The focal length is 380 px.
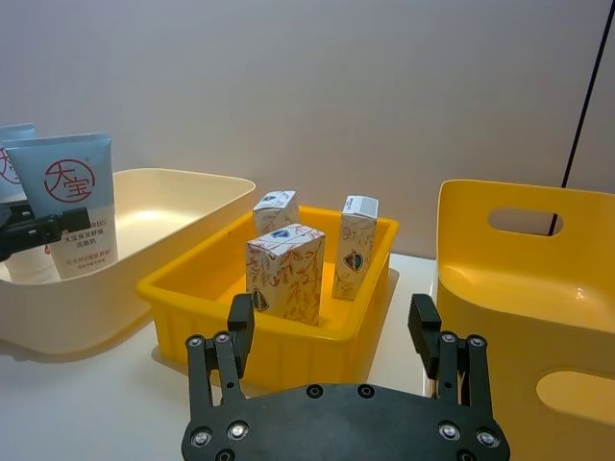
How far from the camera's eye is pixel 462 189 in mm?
451

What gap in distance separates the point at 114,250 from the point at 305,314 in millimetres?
213

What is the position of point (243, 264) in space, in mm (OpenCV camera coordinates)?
(-78, 41, 450)

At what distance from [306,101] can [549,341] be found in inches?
15.99

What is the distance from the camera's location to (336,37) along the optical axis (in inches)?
18.10

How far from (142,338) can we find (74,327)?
2.31 inches

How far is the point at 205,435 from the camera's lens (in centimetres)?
11.1

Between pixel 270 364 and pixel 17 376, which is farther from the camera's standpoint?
pixel 17 376

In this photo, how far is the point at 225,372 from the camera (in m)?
0.139

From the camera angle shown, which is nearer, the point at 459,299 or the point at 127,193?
the point at 459,299

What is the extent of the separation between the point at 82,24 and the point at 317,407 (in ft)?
2.289

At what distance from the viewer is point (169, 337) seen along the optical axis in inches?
12.14

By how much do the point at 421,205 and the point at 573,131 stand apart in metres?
0.183

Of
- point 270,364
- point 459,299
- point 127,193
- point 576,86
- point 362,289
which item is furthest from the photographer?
point 127,193

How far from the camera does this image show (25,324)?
0.990ft

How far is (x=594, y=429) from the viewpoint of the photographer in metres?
0.202

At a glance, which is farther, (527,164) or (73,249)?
(527,164)

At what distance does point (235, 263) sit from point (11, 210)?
212mm

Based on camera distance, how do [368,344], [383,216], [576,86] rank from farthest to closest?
1. [383,216]
2. [576,86]
3. [368,344]

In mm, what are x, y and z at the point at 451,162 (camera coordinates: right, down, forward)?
(175, -84, 464)

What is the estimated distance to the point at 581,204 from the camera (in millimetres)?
418

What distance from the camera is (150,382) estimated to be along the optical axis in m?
0.300

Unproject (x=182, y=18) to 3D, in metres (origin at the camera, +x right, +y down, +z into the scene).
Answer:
(-0.177, -0.296, 0.522)
